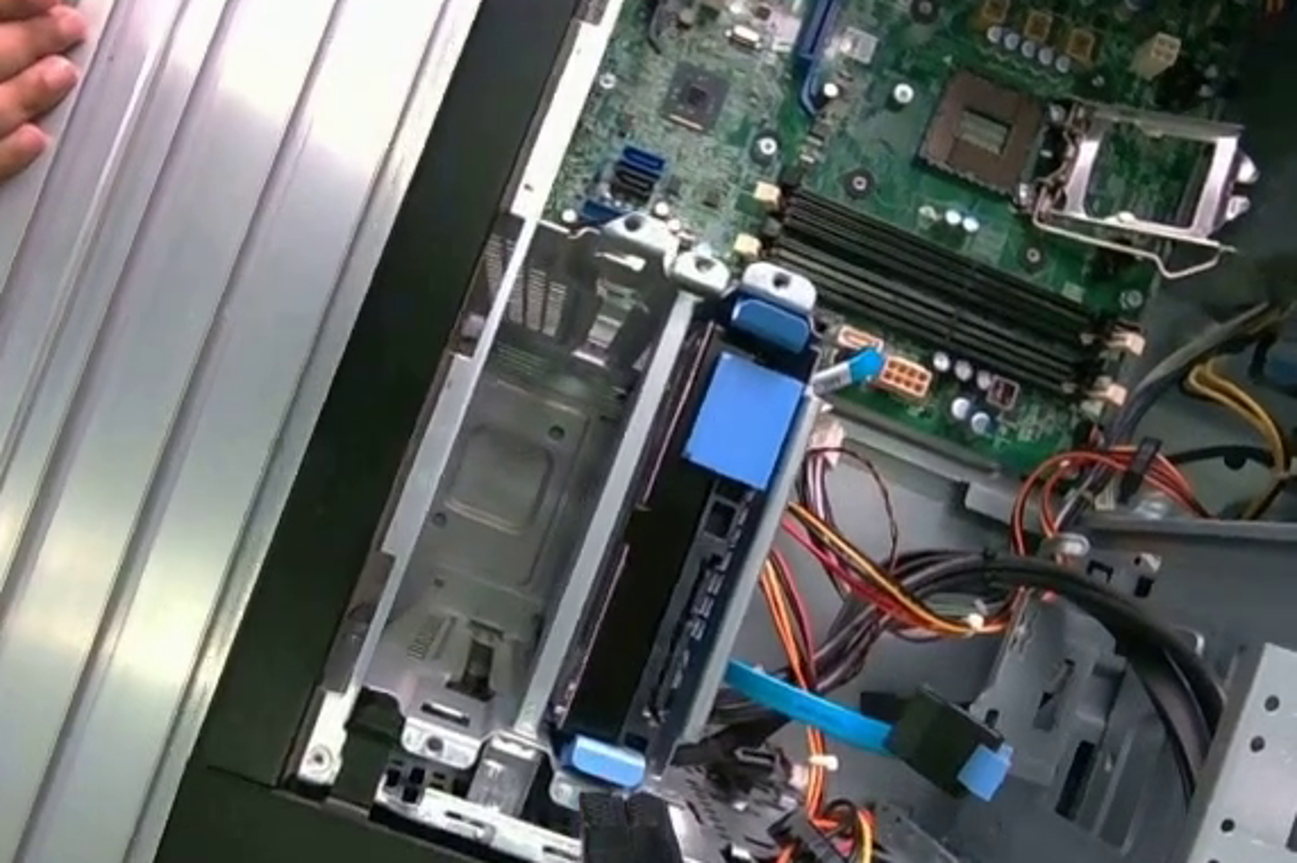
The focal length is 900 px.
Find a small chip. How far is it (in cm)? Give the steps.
Position in the image: (693, 101)
Edge pixels: (684, 126), (706, 71)
Apparent span = sqrt((706 - 684)**2 + (126 - 71)**2) = 59 px
Physical span ~ 2.3 cm
Distance from the camera = focal length * physical span / apparent span = 900 * 2.3 / 59 = 35.1 cm
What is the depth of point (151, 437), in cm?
35.2
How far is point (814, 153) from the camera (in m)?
0.347
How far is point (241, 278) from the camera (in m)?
0.354
